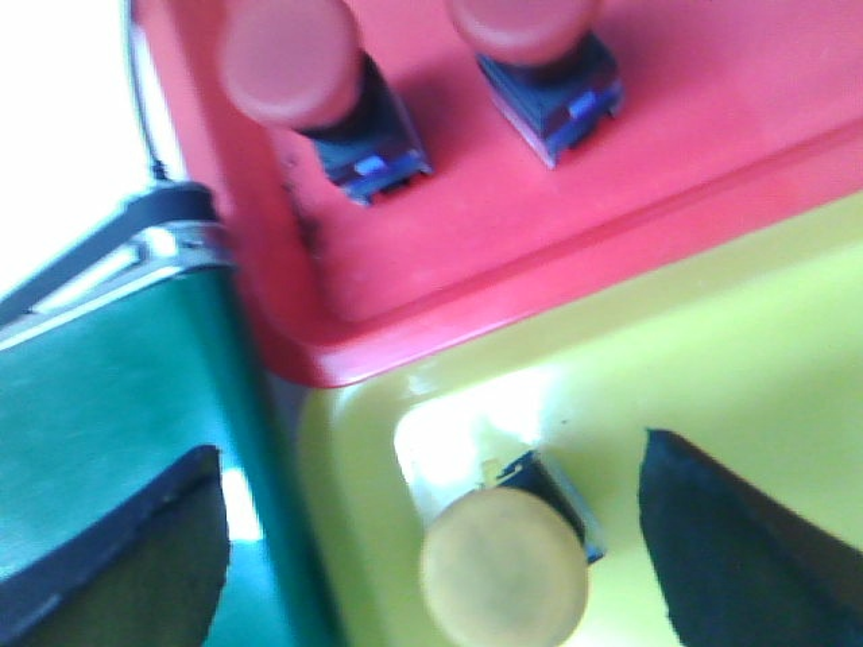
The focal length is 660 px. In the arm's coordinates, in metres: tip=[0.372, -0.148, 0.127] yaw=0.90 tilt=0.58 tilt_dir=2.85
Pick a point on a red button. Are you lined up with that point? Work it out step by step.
Red button: at (291, 53)
Spot straight below the gripper: (512, 463)
Offset right in the image ≈ -0.044 m
Offset up in the image ≈ 0.105 m
Image right, in the arm's axes = (cos(yaw), sin(yaw)) = (cos(0.90), sin(0.90)) = (0.622, 0.783)
Image up, in the arm's axes = (-sin(yaw), cos(yaw)) = (-0.783, 0.622)
Move = offset right × image right + offset up × image up = -0.044 × (0.622, 0.783) + 0.105 × (-0.783, 0.622) = (-0.110, 0.031) m
Target = tip + move = (0.372, -0.148) + (-0.110, 0.031) = (0.262, -0.117) m
Distance to move = √((-0.110)² + 0.031²) = 0.114 m
Lined up (within 0.02 m)? 0.114 ≥ 0.02, so no
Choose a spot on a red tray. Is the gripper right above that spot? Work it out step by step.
Red tray: at (735, 135)
Spot straight below the gripper: (512, 463)
Offset right in the image ≈ 0.074 m
Offset up in the image ≈ 0.103 m
Image right, in the arm's axes = (cos(yaw), sin(yaw)) = (cos(0.90), sin(0.90)) = (0.622, 0.783)
Image up, in the arm's axes = (-sin(yaw), cos(yaw)) = (-0.783, 0.622)
Move = offset right × image right + offset up × image up = 0.074 × (0.622, 0.783) + 0.103 × (-0.783, 0.622) = (-0.035, 0.122) m
Target = tip + move = (0.372, -0.148) + (-0.035, 0.122) = (0.337, -0.026) m
Distance to move = √((-0.035)² + 0.122²) = 0.127 m
Lined up (within 0.02 m)? 0.127 ≥ 0.02, so no
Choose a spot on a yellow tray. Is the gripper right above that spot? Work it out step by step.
Yellow tray: at (730, 349)
Spot straight below the gripper: (512, 463)
Offset right in the image ≈ 0.067 m
Offset up in the image ≈ 0.034 m
Image right, in the arm's axes = (cos(yaw), sin(yaw)) = (cos(0.90), sin(0.90)) = (0.622, 0.783)
Image up, in the arm's axes = (-sin(yaw), cos(yaw)) = (-0.783, 0.622)
Move = offset right × image right + offset up × image up = 0.067 × (0.622, 0.783) + 0.034 × (-0.783, 0.622) = (0.015, 0.074) m
Target = tip + move = (0.372, -0.148) + (0.015, 0.074) = (0.387, -0.074) m
Distance to move = √(0.015² + 0.074²) = 0.076 m
Lined up (within 0.02 m)? 0.076 ≥ 0.02, so no
